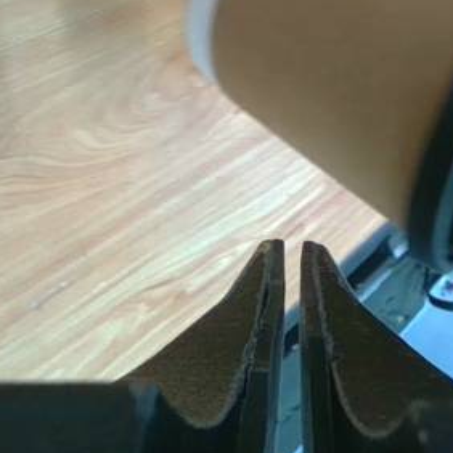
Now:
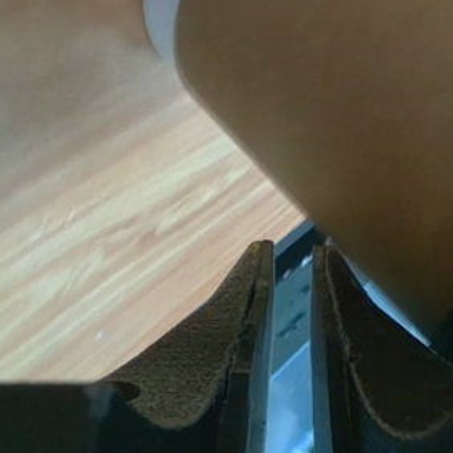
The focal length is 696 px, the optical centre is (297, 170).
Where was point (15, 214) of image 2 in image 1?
[89, 265]
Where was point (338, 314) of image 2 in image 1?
on the gripper
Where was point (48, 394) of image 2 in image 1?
on the gripper
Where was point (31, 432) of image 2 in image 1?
on the gripper
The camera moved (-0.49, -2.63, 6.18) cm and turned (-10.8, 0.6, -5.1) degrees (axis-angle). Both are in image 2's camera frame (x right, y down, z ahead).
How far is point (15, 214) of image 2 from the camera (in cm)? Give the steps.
Match in image 1: (89, 265)
Lens distortion: small
Corrected for the turn = (89, 265) rotated by (10.8, -0.6, 5.1) degrees = (80, 114)
Parallax in y = 114 - 214 = -100 px
Pixels from centre = 114 - 170 = -56 px
Depth = (focal length * move down - pixels from centre * move ahead) / parallax = (696 * (-2.63) - (-56) * 6.18) / (-100) = (-1830.48 - (-346.08)) / (-100) = -1484.4 / (-100) = 14.8 cm
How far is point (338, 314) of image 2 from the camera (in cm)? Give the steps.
Match in image 1: it moves with the camera, so can't triangulate
Depth by eye: about 10.1 cm
